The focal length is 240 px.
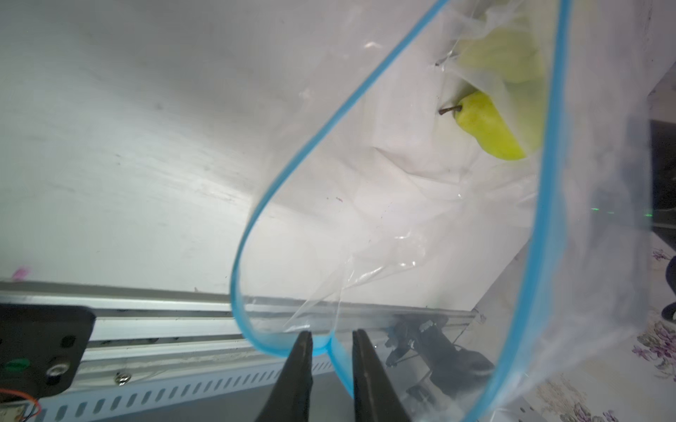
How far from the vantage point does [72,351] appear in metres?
0.157

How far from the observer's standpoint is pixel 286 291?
0.247 meters

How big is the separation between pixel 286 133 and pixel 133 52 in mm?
85

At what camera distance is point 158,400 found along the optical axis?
230mm

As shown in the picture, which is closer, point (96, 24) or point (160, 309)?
point (96, 24)

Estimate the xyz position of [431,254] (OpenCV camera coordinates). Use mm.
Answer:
(152, 67, 366)

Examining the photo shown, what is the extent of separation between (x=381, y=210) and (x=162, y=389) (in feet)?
0.883

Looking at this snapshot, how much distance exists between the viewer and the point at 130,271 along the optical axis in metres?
0.161

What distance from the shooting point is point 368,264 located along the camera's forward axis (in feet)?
0.968

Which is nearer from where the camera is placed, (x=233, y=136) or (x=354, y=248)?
(x=233, y=136)

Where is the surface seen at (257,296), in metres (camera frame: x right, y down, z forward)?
(-0.075, 0.081, 0.231)

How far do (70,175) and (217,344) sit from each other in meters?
0.184

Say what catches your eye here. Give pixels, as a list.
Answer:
- light-blue zip strip (264, 201)

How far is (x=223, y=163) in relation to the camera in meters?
0.157

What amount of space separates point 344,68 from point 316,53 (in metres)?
0.023

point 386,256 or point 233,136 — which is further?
point 386,256

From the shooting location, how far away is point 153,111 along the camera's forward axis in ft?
0.416

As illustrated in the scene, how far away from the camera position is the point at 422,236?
0.327m
